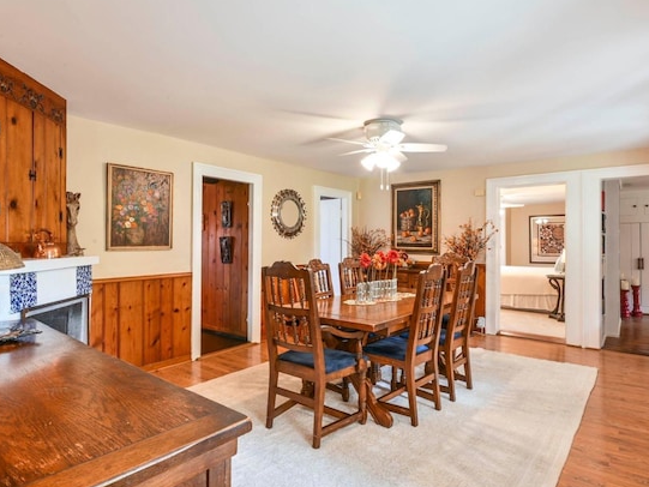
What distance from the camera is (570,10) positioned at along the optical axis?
1807 mm

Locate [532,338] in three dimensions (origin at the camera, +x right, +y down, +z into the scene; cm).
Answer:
(264, 121, 513)

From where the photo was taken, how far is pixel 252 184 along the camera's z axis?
497 cm

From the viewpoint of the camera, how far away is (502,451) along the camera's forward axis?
234 cm

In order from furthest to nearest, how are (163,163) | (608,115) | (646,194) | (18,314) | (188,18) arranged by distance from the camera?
(646,194), (163,163), (608,115), (18,314), (188,18)

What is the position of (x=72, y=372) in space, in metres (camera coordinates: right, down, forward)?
(-0.80, 0.41, 1.31)

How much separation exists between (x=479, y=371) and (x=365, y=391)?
64.3 inches

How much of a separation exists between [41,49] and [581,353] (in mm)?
5448

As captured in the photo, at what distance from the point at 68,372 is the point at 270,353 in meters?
1.49

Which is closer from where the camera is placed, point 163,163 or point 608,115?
point 608,115

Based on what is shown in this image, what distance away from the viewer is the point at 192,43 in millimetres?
2170

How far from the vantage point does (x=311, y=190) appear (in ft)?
19.1

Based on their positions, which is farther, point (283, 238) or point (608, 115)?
point (283, 238)

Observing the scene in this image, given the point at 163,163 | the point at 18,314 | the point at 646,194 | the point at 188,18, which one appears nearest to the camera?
the point at 188,18

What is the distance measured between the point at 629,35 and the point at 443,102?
3.85ft

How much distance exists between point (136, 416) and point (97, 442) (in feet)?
0.38

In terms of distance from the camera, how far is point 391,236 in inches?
251

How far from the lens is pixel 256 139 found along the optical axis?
415 centimetres

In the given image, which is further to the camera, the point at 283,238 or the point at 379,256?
the point at 283,238

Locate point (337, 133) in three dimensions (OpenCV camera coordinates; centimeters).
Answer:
(13, -105, 389)

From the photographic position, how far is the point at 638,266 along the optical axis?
6.83m

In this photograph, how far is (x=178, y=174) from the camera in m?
4.20

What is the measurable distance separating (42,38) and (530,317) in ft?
22.5
